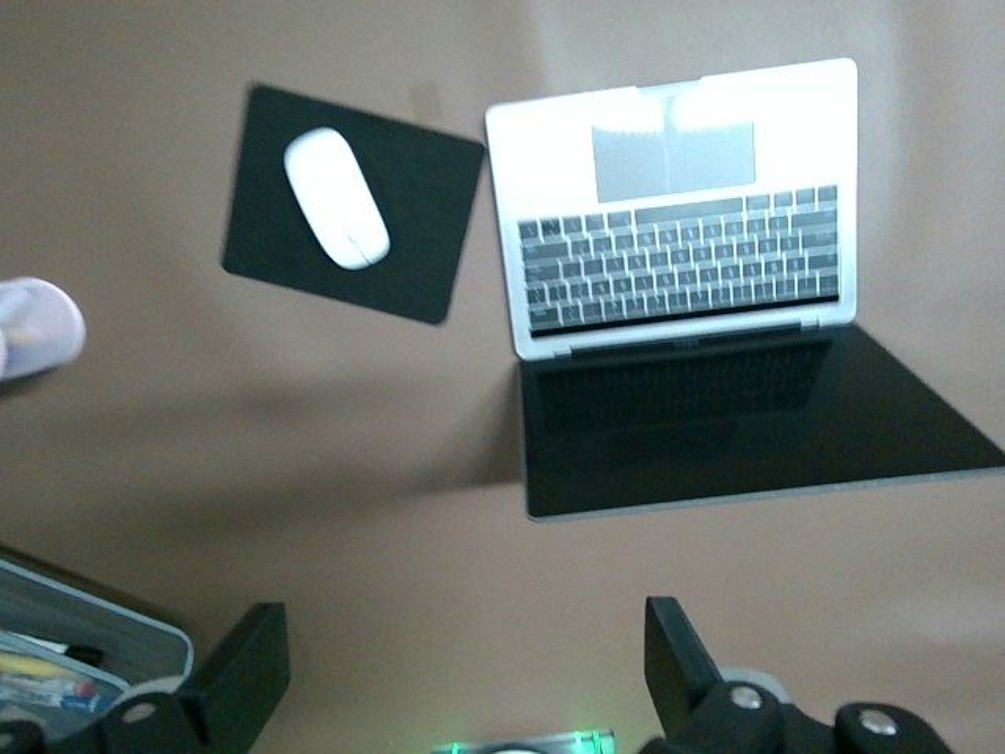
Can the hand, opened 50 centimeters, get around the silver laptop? yes
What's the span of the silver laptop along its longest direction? 29.9 centimeters
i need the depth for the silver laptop 51.4 centimeters
